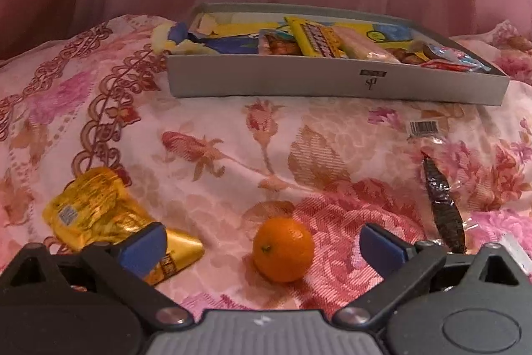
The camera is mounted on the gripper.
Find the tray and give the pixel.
(336, 84)
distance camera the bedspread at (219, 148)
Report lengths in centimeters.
21.8
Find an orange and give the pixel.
(283, 255)
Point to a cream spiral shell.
not in frame
